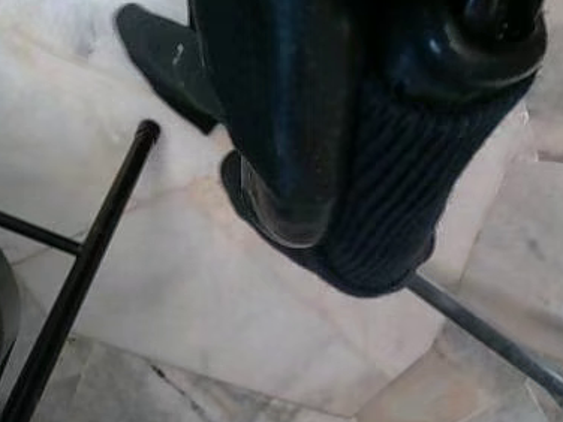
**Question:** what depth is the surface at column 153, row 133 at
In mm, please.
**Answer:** 658

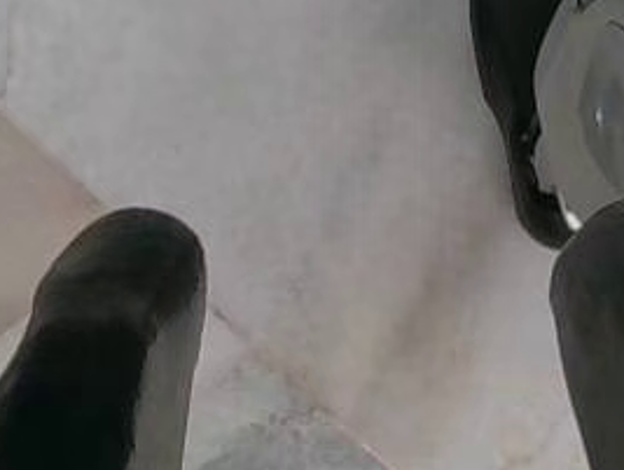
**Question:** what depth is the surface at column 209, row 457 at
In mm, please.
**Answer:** 661

